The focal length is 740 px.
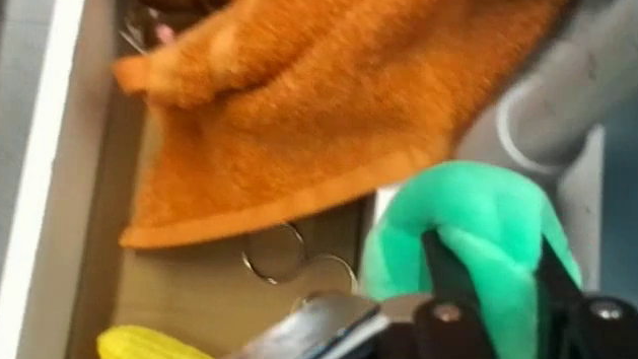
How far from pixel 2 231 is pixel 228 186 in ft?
2.189

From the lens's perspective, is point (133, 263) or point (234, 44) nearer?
point (234, 44)

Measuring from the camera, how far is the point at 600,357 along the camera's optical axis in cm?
10.7

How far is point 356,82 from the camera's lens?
0.936ft

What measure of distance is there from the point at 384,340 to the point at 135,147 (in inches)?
11.91

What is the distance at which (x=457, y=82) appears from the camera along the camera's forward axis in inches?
11.55

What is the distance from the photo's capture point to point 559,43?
0.310m

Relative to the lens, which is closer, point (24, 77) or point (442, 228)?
point (442, 228)

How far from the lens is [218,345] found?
0.397 m

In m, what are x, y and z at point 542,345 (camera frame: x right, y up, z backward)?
(0.042, -0.032, -0.138)

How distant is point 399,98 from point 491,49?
0.143ft

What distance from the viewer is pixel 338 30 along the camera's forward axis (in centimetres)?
28.6

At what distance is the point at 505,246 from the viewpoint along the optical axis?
151 millimetres

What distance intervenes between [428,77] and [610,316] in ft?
0.582

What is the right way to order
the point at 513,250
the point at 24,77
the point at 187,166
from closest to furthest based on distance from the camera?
the point at 513,250, the point at 187,166, the point at 24,77

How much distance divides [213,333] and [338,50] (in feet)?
0.610

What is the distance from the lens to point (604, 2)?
286 millimetres

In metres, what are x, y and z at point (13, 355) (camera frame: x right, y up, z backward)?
(-0.130, -0.076, -0.327)

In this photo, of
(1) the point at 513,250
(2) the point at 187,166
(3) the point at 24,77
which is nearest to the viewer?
(1) the point at 513,250

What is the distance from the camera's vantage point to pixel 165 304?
0.404 metres

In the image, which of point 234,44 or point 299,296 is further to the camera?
point 299,296

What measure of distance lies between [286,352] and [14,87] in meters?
0.925

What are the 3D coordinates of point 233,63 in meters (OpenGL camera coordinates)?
(-0.034, 0.047, -0.306)
